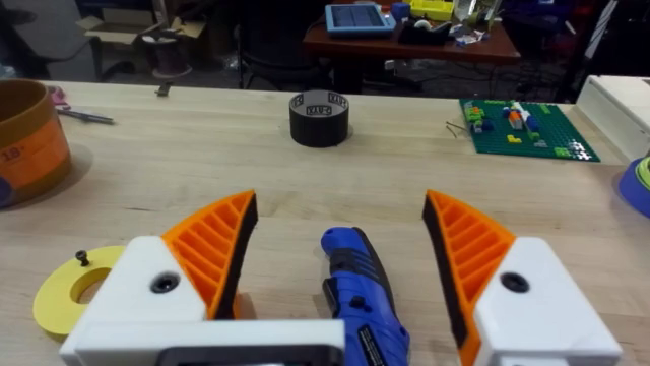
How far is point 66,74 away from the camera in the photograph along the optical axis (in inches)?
56.36

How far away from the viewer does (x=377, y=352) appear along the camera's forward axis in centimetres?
25.1

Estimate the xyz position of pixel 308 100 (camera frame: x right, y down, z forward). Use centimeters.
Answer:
(-3.1, -11.4, 54.6)

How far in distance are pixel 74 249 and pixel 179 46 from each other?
3100 mm

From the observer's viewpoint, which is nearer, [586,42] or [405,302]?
[405,302]

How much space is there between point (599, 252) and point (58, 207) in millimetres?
585

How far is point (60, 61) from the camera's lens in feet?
4.583

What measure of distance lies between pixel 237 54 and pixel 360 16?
2253 mm

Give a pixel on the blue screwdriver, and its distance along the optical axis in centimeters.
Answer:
(354, 295), 29.1 centimeters

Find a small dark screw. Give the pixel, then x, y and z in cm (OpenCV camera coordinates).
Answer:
(82, 258), at (-21.8, 7.2, 32.8)

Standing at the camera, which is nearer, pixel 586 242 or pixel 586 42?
pixel 586 242

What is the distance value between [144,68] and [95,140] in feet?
9.765

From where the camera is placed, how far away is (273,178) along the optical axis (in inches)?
18.39

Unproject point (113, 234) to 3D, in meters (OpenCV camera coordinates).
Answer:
(-0.225, 0.059, 0.387)

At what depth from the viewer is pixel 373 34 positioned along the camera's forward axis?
4.062 ft

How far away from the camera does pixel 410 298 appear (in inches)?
13.13

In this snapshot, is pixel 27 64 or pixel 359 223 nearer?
pixel 359 223

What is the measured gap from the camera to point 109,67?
1679mm

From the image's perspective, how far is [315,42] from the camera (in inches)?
48.16
